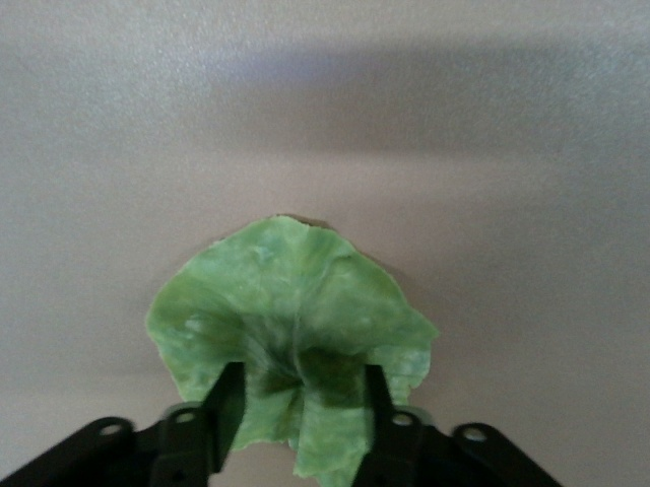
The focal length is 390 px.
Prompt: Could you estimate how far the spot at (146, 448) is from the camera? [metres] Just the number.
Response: 0.112

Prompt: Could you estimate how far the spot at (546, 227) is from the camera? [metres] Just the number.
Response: 0.146

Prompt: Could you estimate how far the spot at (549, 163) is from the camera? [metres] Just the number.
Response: 0.136

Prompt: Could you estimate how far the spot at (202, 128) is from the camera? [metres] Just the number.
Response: 0.134

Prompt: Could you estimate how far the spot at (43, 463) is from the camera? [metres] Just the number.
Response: 0.100

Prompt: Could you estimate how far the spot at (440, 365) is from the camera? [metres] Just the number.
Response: 0.171

